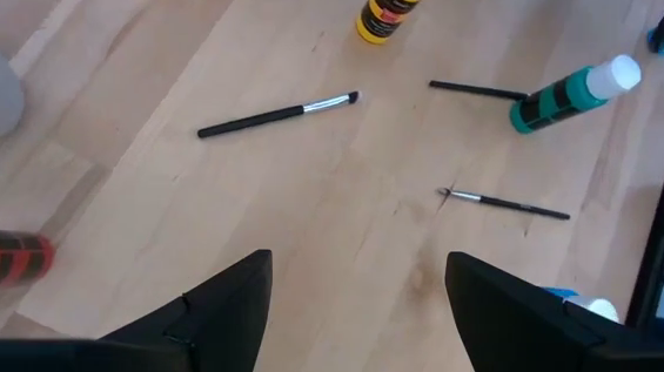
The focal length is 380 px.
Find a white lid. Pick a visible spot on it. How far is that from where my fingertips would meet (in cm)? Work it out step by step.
Where the fingertips would meet: at (358, 267), depth ~ 11.0 cm
White lid: at (614, 78), depth ~ 27.4 cm
Ahead = object depth - fingertip depth = 27.4 - 11.0 = 16.4 cm
Right of the fingertips ~ 20.2 cm
Down from the fingertips ~ -10.9 cm
Distance = sqrt(ahead**2 + right**2 + down**2) = sqrt(16.4**2 + 20.2**2 + (-10.9)**2) = 28.2 cm
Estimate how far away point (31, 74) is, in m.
0.259
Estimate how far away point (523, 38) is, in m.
0.383
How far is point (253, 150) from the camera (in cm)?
29.4
